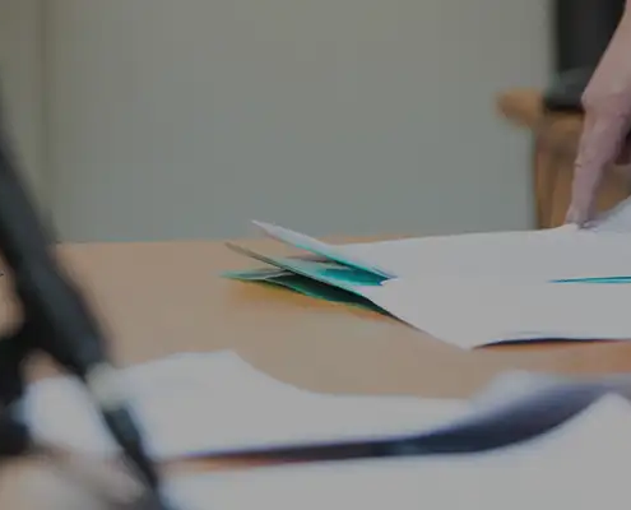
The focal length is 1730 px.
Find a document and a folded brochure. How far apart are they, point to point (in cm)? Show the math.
Document: at (223, 408), depth ≈ 96.8 cm
Folded brochure: at (310, 277), depth ≈ 127.1 cm
Offset across the image ≈ 8.4 cm
Depth offset = 127.1 − 96.8 = 30.3 cm
Total distance = √(offset across the image² + depth offset²) = √(8.4² + 30.3²) = 31.4 cm
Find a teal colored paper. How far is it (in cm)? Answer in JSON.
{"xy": [319, 270], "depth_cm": 127.4}
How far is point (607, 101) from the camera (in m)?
1.530
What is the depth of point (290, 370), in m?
1.060
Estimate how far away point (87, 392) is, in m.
0.747
